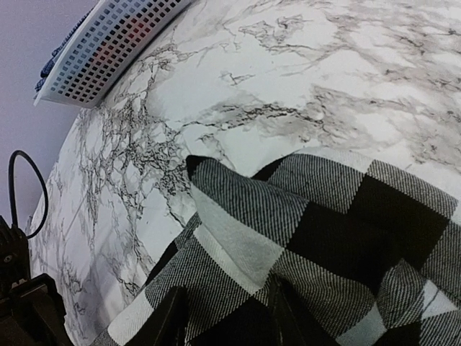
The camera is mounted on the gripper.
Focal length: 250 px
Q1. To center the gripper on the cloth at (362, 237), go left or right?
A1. right

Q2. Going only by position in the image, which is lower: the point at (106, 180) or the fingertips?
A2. the fingertips

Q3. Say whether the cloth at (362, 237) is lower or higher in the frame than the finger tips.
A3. higher

